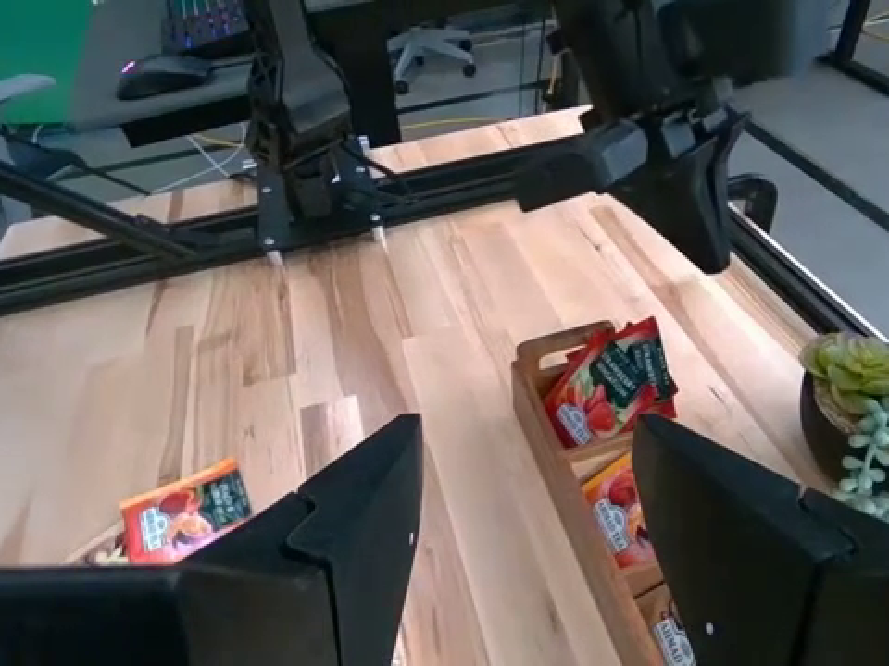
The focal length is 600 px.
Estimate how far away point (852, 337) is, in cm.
37.2
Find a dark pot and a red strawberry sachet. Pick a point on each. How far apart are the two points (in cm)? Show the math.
Dark pot: at (826, 437), depth ≈ 35.1 cm
Red strawberry sachet: at (615, 385), depth ≈ 36.6 cm
Difference in the image plane ≈ 12.5 cm
Depth difference = 36.6 - 35.1 = 1.5 cm
Total distance = √(difference in the image plane² + depth difference²) = √(12.5² + 1.5²) = 12.6 cm
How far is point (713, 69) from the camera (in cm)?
25.4
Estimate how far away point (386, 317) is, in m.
0.528
